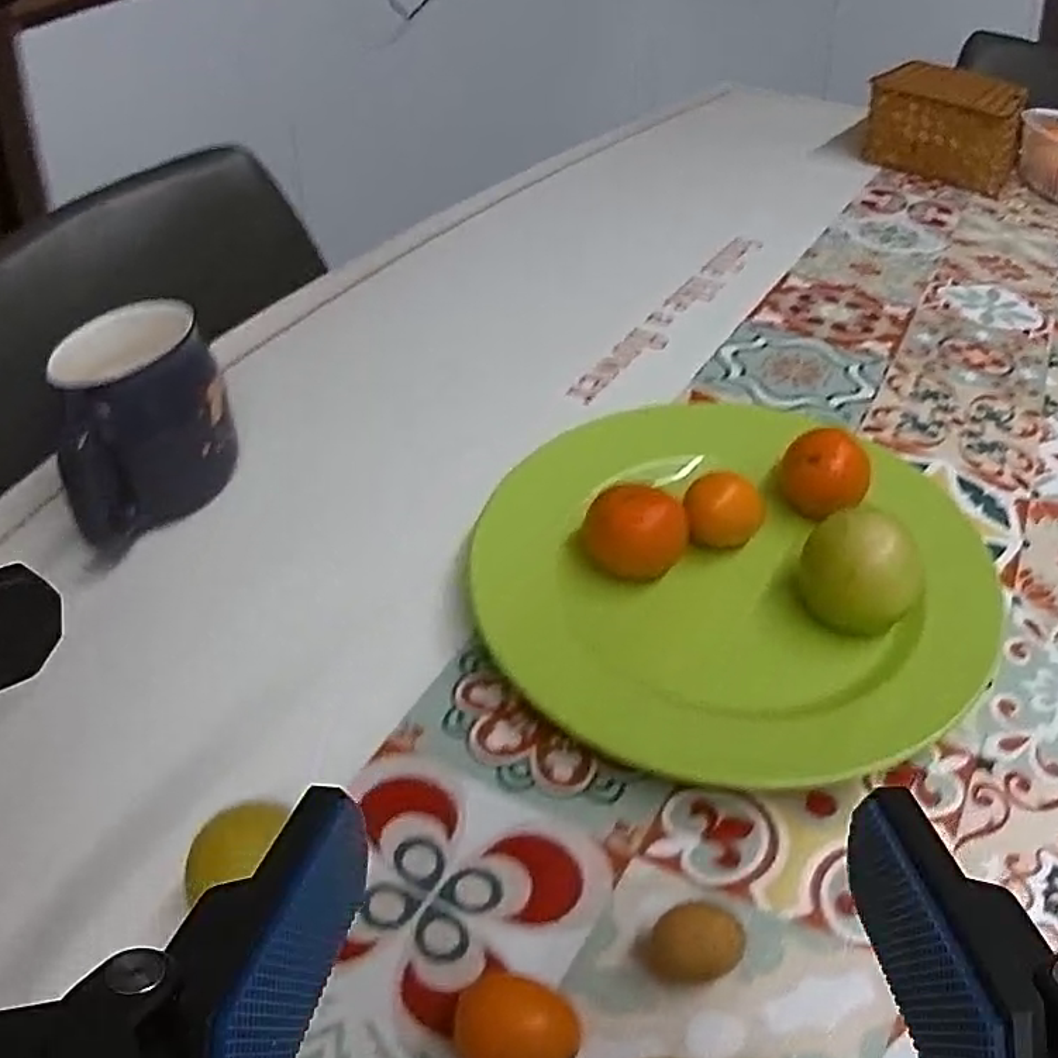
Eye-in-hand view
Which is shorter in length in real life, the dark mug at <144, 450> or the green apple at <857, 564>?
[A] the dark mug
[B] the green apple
[B] the green apple

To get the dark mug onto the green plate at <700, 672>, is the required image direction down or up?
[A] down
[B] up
[A] down

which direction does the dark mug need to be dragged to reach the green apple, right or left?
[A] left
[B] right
[B] right

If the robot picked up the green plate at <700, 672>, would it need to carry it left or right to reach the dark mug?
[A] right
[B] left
[B] left

